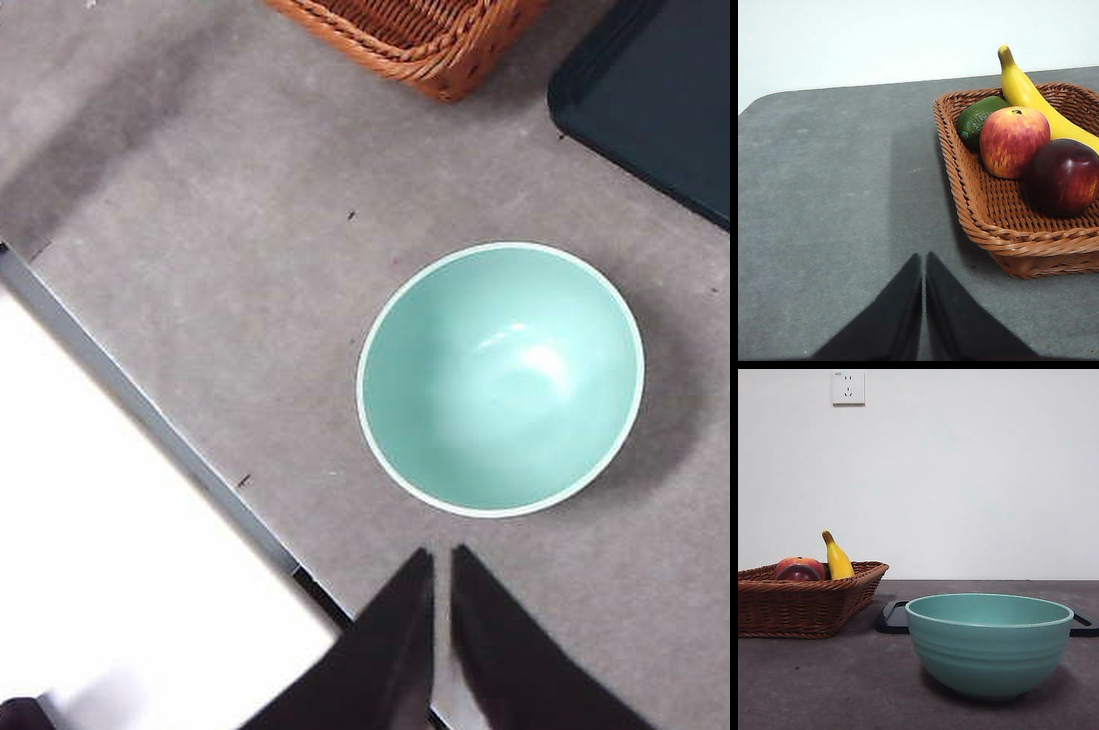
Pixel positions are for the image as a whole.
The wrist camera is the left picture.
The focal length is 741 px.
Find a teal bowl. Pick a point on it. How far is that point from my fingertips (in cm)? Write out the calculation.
Where the fingertips would meet: pixel (444, 571), depth ≈ 12.3 cm
Teal bowl: pixel (499, 379), depth ≈ 35.8 cm
Ahead = object depth − fingertip depth = 35.8 − 12.3 = 23.5 cm
Right of the fingertips ≈ 2.9 cm
Down from the fingertips ≈ -3.6 cm
Total distance = √(ahead² + right² + down²) = √(23.5² + 2.9² + (-3.6)²) = 24.0 cm
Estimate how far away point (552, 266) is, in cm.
32.0
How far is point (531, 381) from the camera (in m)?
0.35
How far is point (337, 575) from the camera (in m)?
0.35
